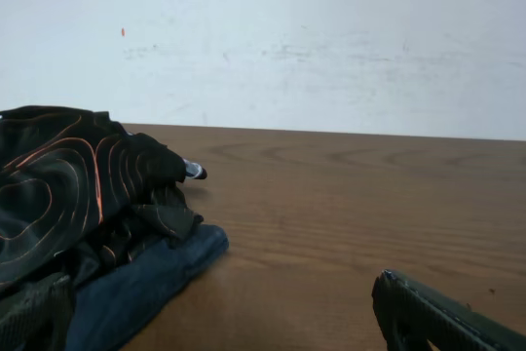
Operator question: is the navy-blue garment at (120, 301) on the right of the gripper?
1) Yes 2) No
2

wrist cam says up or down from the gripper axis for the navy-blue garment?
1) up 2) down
2

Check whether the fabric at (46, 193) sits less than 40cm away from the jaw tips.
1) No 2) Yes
2

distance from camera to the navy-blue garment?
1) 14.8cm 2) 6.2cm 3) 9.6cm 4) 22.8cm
4

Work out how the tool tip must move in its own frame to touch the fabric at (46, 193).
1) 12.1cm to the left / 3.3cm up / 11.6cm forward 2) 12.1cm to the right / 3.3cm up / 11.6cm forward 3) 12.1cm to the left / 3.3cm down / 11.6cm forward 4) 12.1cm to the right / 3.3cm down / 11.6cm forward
3

